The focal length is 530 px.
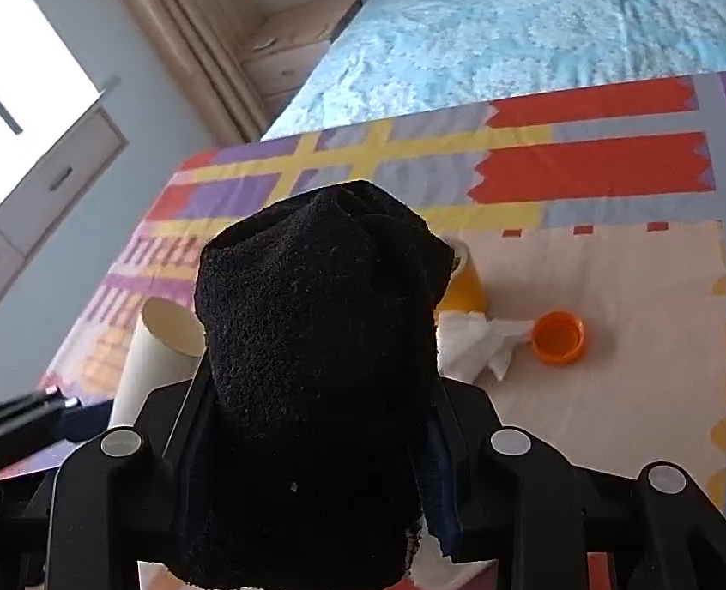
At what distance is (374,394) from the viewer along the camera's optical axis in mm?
86

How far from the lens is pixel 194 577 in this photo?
0.324 feet

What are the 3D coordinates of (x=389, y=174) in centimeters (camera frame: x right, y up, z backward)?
(2.3, 10.3, -44.3)

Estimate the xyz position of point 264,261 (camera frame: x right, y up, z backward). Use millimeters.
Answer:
(-18, 6, -94)

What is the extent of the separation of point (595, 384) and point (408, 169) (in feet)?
0.822

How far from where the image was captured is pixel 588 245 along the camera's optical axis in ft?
1.023

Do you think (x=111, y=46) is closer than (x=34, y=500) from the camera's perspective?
No

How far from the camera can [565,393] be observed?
265 millimetres

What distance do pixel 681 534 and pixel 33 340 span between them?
5.593 feet

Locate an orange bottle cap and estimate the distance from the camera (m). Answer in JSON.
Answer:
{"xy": [559, 338], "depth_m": 0.280}

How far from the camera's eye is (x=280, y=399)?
84mm

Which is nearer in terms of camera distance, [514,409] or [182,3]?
[514,409]

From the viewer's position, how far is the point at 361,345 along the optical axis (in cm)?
8.6

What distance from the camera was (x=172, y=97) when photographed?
177.3 cm

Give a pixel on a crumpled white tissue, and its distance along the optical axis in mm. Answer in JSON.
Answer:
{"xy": [487, 342], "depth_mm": 284}

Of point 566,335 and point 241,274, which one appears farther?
point 566,335

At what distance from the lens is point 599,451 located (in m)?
0.238

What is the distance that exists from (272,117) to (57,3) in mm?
968

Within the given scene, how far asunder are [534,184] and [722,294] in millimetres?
162

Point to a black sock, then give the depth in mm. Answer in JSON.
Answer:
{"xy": [315, 389], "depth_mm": 84}
